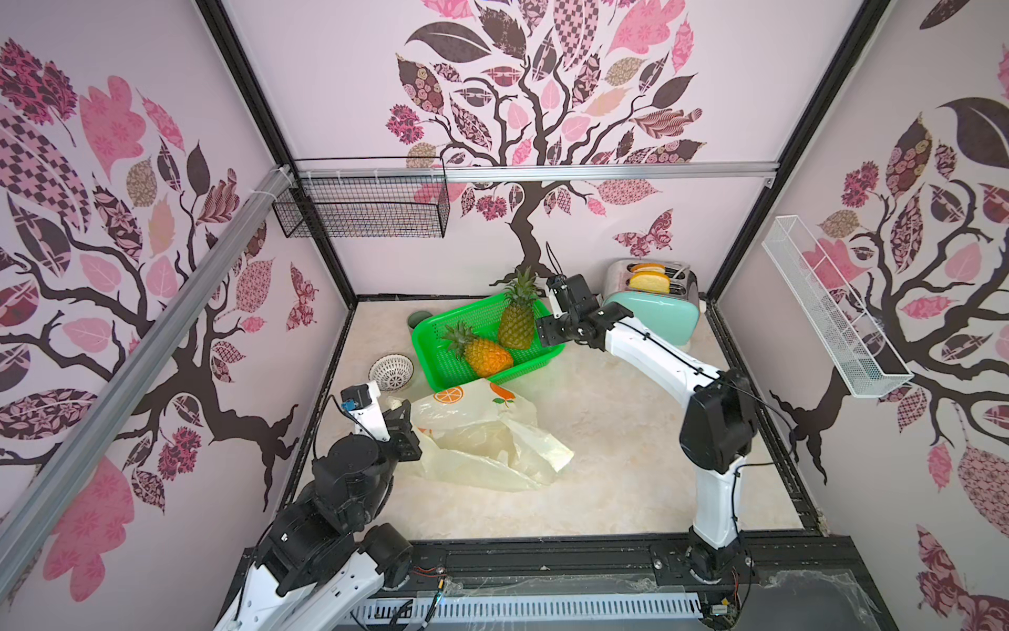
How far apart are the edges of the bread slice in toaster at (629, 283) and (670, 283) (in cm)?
10.3
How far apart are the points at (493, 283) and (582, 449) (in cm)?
59.6
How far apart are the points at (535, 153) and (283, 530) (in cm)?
88.3
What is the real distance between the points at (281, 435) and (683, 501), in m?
0.94
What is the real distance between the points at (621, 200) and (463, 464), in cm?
78.2
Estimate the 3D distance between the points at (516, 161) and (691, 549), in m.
0.90
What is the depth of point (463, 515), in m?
0.82
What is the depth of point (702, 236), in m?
1.12
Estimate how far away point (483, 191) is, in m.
1.00
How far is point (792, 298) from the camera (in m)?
0.86
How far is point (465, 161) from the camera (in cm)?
94.5
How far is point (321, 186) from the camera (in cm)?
93.7
